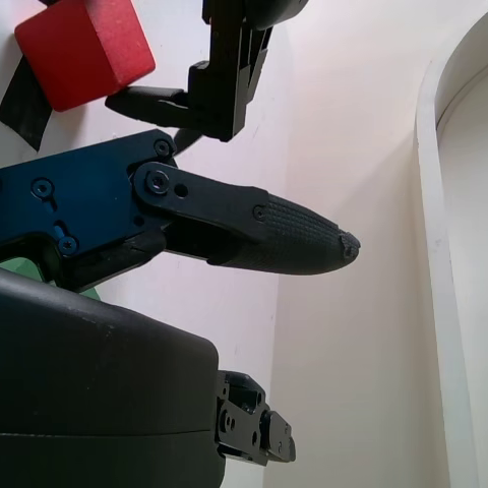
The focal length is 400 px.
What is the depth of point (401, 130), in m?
0.840
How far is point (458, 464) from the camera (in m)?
0.539
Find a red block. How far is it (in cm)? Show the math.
Position in the image: (85, 48)
Edge pixels: (34, 70), (139, 23)
Size in pixels = sqrt((139 - 34)^2 + (70 - 23)^2) = 115 px
Actual size ≈ 6.2 cm
Depth = focal length * actual size / size in pixels = 400 * 6.2 / 115 = 21.6 cm
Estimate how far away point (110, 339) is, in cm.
6.9
